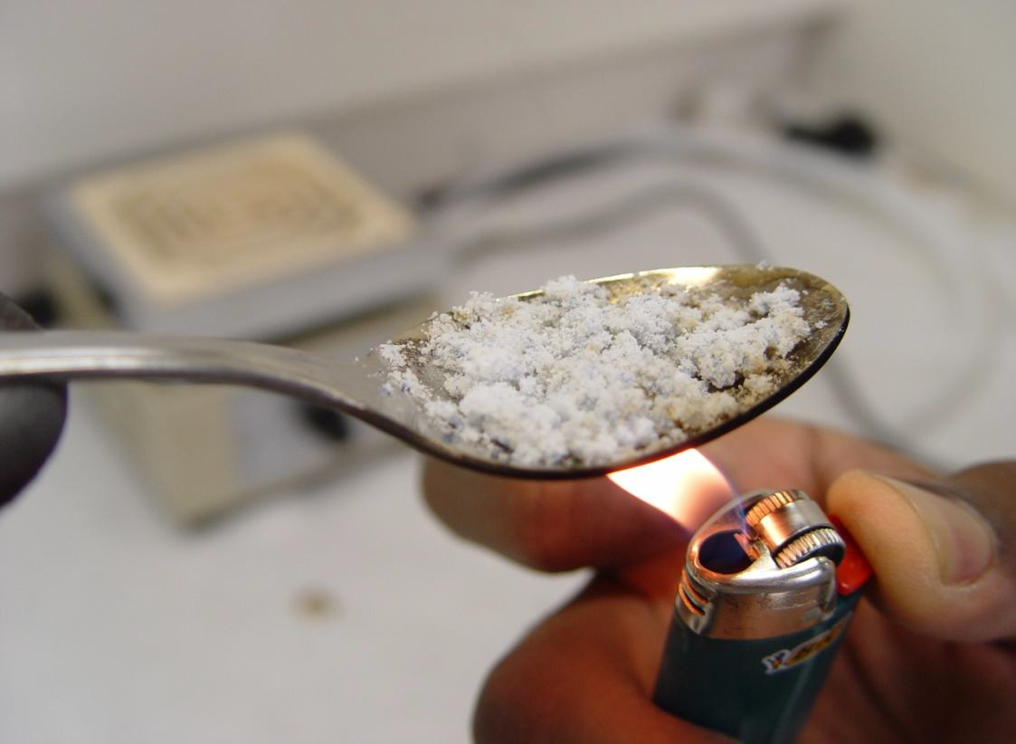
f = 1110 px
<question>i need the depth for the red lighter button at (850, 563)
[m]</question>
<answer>0.132 m</answer>
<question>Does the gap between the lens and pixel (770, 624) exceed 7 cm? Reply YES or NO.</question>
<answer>YES</answer>
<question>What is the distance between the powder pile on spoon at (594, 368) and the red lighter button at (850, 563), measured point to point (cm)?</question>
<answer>4.0 cm</answer>
